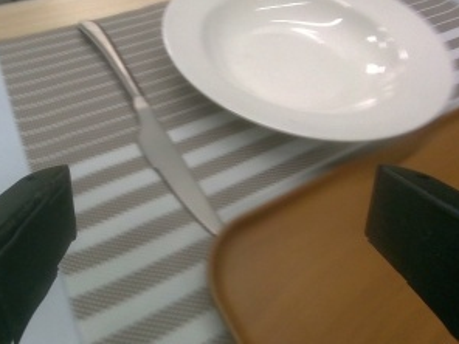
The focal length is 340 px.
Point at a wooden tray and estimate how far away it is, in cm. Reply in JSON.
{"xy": [307, 287], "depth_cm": 17.0}
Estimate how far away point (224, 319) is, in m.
0.150
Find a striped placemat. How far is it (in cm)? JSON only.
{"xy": [134, 264], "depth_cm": 17.5}
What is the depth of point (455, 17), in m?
0.343
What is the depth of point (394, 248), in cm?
8.5
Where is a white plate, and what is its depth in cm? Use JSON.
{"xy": [295, 45], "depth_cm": 28.8}
